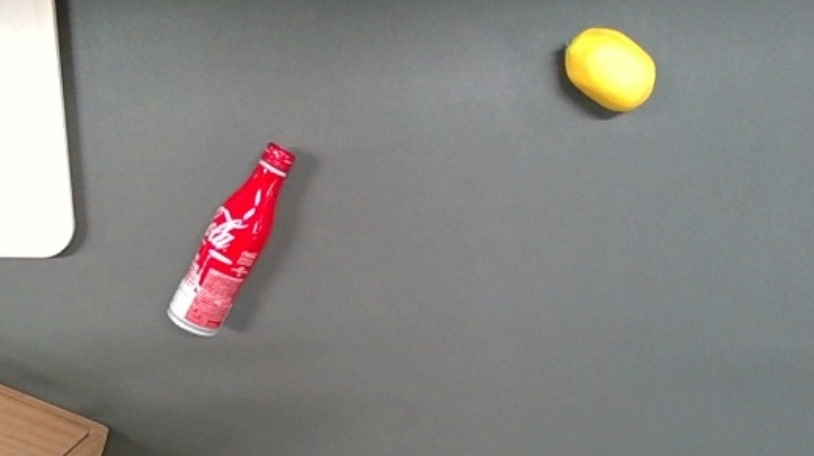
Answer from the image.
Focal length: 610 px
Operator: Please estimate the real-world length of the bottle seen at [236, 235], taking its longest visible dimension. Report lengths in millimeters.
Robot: Probably 188 millimeters.
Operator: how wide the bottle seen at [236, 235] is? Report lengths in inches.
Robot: roughly 2.0 inches
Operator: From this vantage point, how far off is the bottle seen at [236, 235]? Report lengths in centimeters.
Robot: 53.7 centimeters, roughly.
